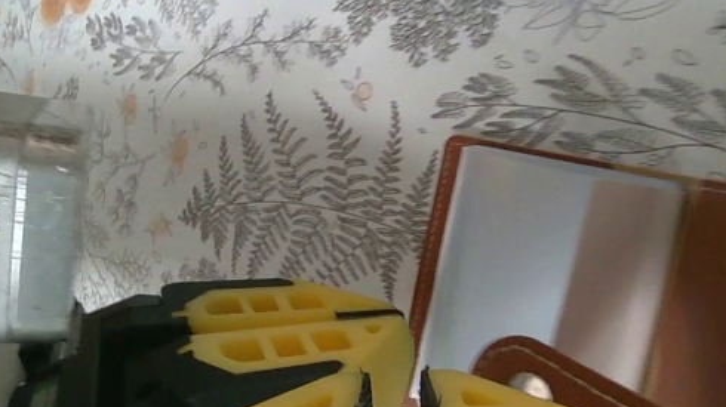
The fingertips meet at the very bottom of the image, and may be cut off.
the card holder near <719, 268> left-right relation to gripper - right
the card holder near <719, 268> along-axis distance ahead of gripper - 6.2 cm
